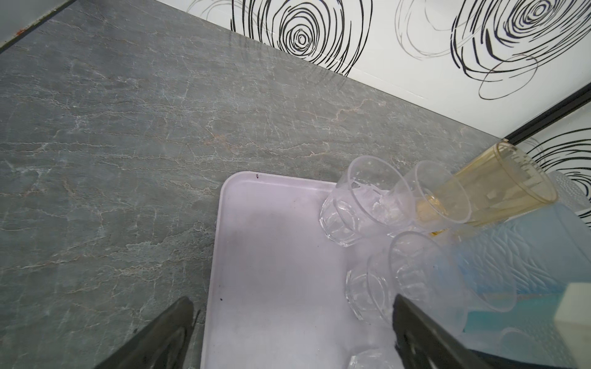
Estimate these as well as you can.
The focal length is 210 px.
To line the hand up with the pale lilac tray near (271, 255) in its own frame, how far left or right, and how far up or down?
It's 23 mm to the left and 85 mm down in the gripper's frame.
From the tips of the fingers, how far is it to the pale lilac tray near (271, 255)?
149 mm away.
